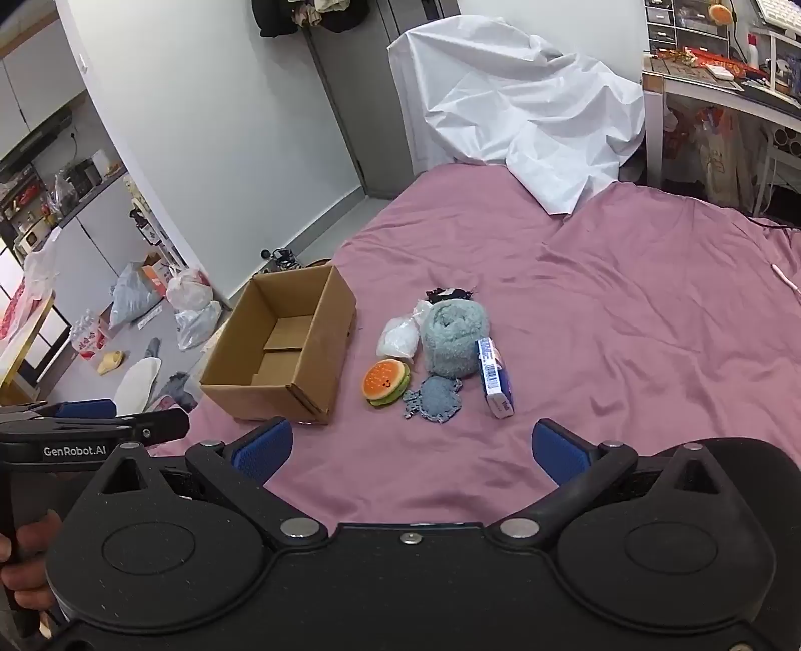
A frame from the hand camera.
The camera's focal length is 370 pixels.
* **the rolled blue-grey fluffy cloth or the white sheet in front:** The rolled blue-grey fluffy cloth.
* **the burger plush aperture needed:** 5.0 cm.
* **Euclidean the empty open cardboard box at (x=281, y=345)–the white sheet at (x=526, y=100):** 79.3 cm.
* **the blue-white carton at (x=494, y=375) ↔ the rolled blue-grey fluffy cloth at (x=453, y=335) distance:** 6.7 cm.
